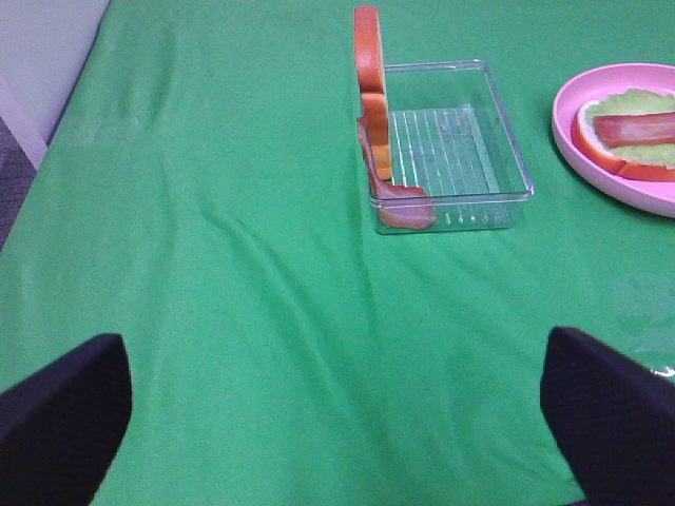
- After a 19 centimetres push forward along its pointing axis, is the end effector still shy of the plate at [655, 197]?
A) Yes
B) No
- A)
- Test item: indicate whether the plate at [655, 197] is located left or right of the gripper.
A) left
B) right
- B)
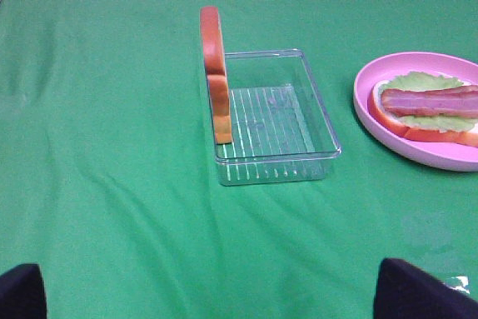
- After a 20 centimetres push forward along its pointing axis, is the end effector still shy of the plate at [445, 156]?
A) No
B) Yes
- B)
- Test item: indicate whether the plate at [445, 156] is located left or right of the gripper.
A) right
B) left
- A)
